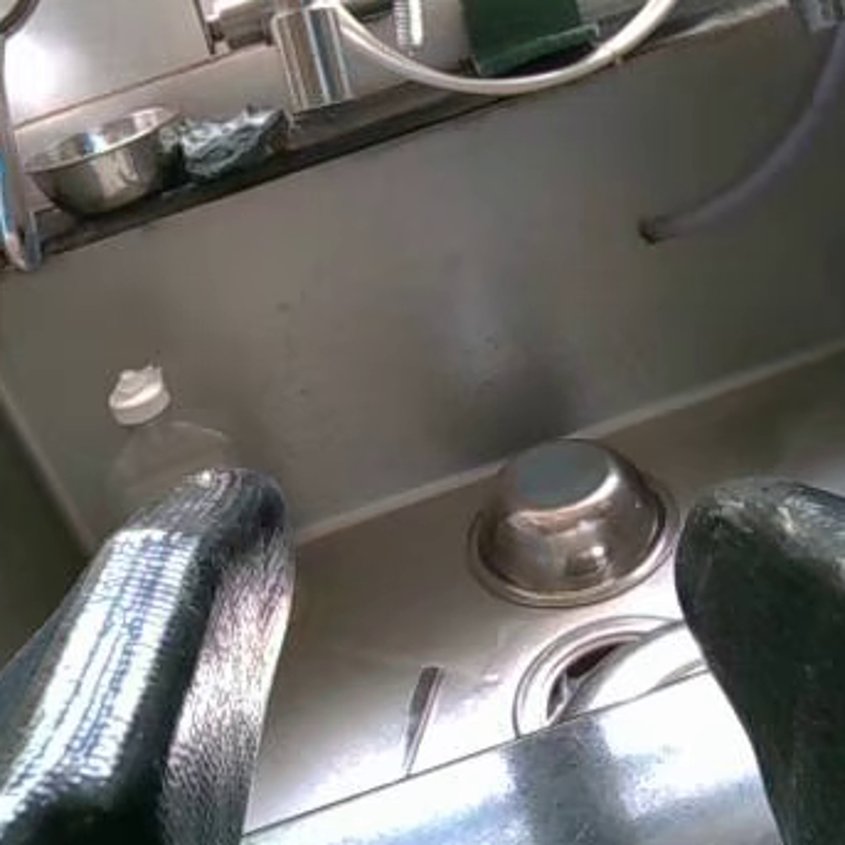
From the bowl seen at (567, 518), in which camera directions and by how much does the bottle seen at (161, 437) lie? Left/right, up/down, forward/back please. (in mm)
Left: 212 millimeters / up: 44 millimeters / back: 31 millimeters.
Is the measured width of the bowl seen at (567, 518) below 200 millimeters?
Yes.
